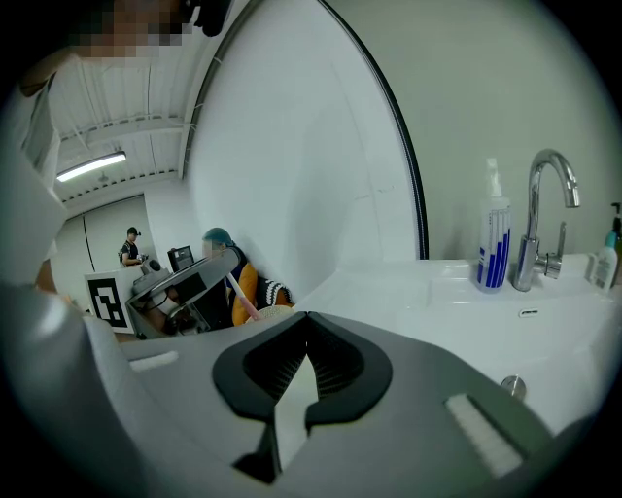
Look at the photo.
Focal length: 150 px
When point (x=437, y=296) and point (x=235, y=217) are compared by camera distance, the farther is point (x=235, y=217).
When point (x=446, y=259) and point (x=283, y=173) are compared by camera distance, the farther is point (x=283, y=173).
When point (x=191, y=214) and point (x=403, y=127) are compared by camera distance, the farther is point (x=191, y=214).
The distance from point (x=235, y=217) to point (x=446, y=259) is 47 inches.
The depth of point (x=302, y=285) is 28 inches.
